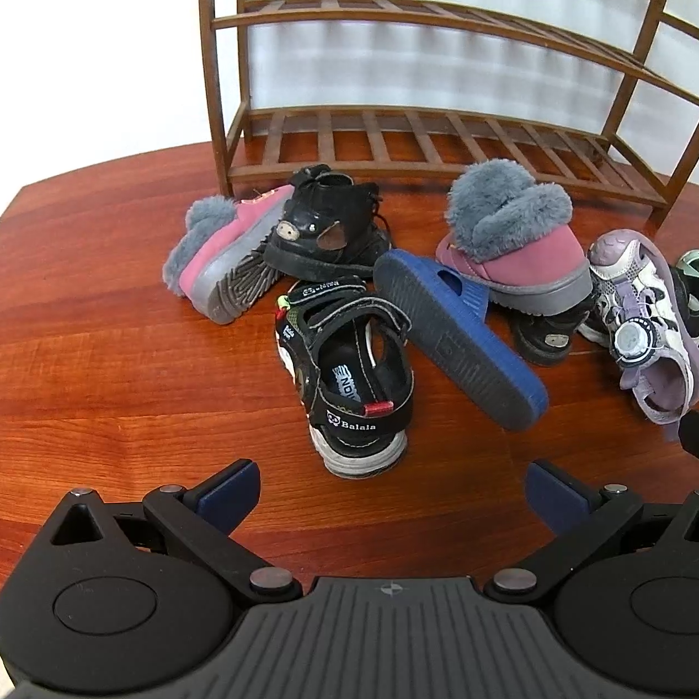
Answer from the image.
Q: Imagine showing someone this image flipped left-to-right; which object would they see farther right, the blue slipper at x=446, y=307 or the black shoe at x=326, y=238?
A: The black shoe
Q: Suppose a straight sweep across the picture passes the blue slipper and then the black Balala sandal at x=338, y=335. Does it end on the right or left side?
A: Left
